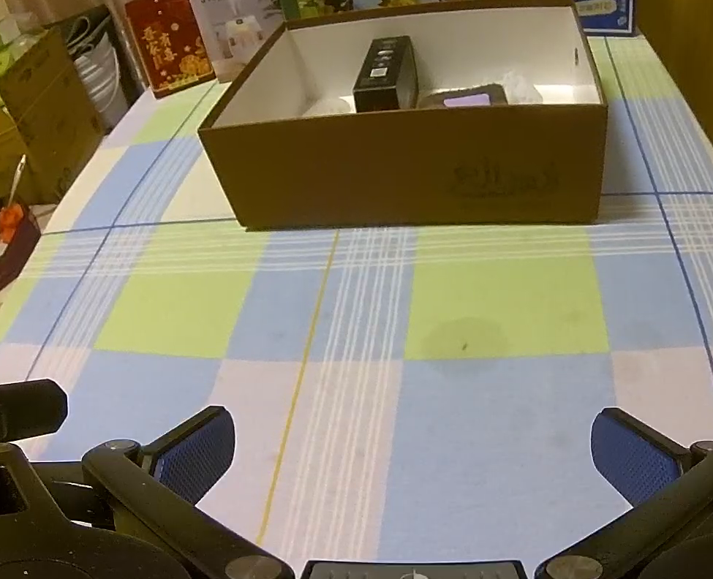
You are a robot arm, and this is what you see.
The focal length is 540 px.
The surface at (376, 297) is how far from the surface at (406, 42)?
(A) 32 centimeters
(B) 53 centimeters
-> A
How far is the surface at (553, 160) from the surface at (446, 425)?
(A) 22 centimeters
(B) 12 centimeters
(C) 77 centimeters
(D) 41 centimeters
-> A
Check which of the surface at (142, 52) and the surface at (446, 425) is farther from the camera.
(A) the surface at (142, 52)
(B) the surface at (446, 425)
-> A
Tell me if the surface at (553, 160) is nearer to the camera than 30 centimeters.
(A) No
(B) Yes
-> A
Looking at this photo, what's the depth of the surface at (406, 42)?
(A) 57 centimeters
(B) 95 centimeters
(C) 35 centimeters
(D) 157 centimeters
-> A
